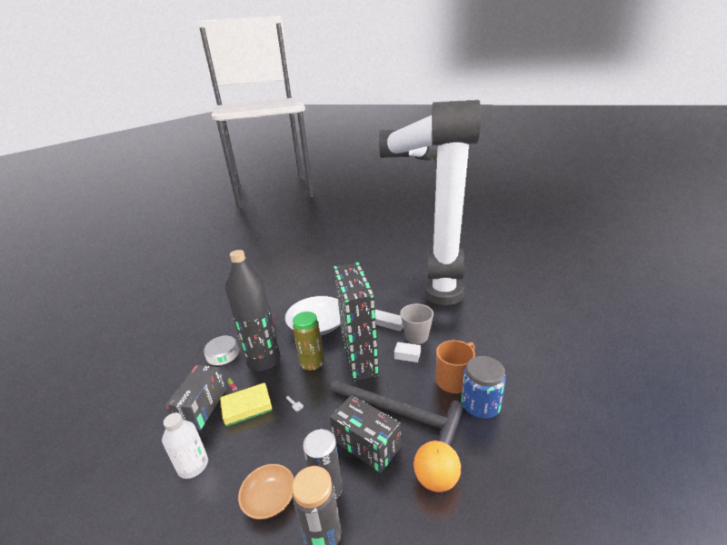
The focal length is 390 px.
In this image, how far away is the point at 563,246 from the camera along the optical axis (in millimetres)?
1456

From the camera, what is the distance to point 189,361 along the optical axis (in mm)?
1036

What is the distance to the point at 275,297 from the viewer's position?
1280 mm

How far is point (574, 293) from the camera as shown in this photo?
119.1 centimetres

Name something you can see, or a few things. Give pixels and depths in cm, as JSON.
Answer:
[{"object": "can", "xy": [323, 455], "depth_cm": 62.6}, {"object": "box", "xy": [366, 432], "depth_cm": 72.6}, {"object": "sponge", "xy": [245, 404], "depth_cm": 86.1}, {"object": "block", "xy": [388, 320], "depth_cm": 110.0}]

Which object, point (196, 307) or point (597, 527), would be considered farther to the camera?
point (196, 307)

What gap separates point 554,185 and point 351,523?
6.288ft

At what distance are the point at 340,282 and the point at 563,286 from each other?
2.498 ft

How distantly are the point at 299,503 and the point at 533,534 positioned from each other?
38.0cm

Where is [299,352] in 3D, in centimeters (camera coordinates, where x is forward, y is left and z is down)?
(95.6, 15.6, 19.6)

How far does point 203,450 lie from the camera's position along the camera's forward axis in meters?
0.760

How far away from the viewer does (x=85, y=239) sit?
1813 millimetres

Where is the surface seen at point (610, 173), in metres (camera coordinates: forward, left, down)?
(2.142, -1.344, -0.537)

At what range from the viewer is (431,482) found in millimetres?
663

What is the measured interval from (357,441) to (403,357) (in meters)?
0.291

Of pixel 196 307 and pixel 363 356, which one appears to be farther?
pixel 196 307

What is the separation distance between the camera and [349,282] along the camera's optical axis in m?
0.884

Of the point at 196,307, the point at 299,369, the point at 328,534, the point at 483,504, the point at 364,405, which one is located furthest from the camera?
the point at 196,307
